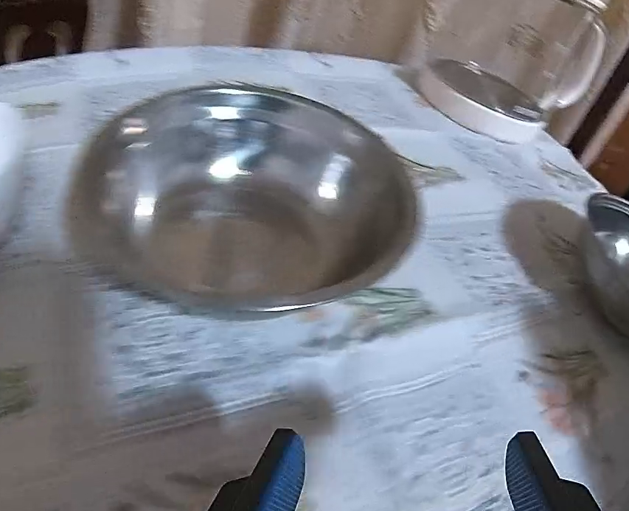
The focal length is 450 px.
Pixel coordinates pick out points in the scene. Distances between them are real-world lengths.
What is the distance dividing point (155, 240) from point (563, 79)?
46.2 centimetres

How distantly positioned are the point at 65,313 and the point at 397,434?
161 millimetres

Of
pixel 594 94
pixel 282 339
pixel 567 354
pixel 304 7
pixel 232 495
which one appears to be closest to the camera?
pixel 232 495

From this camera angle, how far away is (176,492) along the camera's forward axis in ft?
0.476

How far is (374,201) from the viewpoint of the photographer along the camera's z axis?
230mm

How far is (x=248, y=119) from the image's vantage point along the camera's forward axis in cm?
24.6

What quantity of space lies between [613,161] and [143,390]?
5.499 feet

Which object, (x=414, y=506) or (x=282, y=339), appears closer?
(x=414, y=506)

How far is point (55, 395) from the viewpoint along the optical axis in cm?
16.1

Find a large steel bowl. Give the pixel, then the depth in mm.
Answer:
(247, 197), 261 mm

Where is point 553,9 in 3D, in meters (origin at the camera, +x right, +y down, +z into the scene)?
(0.222, -0.261, 0.365)

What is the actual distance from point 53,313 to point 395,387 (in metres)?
0.165

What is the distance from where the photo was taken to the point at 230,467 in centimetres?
15.7

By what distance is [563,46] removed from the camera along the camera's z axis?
40.2 centimetres

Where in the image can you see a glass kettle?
(518, 42)

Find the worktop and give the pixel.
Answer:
(401,411)

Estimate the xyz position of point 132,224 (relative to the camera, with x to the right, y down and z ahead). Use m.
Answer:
(-0.095, -0.018, 0.224)

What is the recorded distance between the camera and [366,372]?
0.656 feet

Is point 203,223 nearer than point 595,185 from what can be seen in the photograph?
Yes

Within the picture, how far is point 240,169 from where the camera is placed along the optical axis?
0.254m
